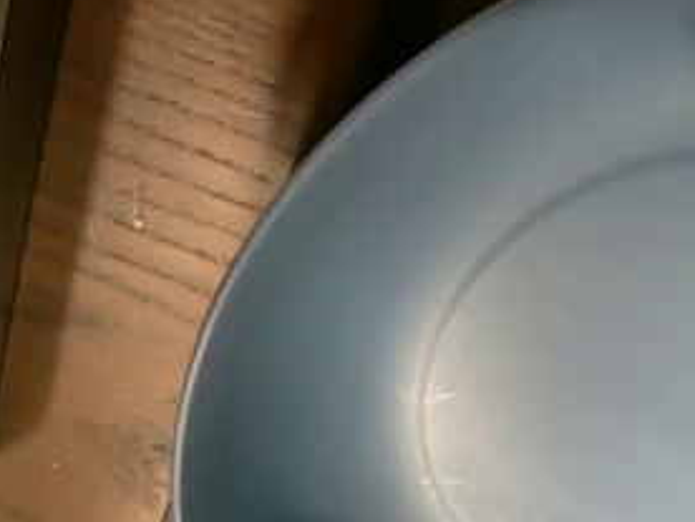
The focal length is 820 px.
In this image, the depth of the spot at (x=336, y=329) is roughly 6.2 inches.
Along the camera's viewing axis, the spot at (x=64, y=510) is 8.0 inches out.
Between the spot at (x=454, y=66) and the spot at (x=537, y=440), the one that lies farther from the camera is the spot at (x=537, y=440).
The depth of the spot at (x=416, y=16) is 6.1 inches.
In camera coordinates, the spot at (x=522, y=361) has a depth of 6.9 inches.
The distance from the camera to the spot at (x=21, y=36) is 5.5 inches.
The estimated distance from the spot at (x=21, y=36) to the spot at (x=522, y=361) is 4.5 inches.
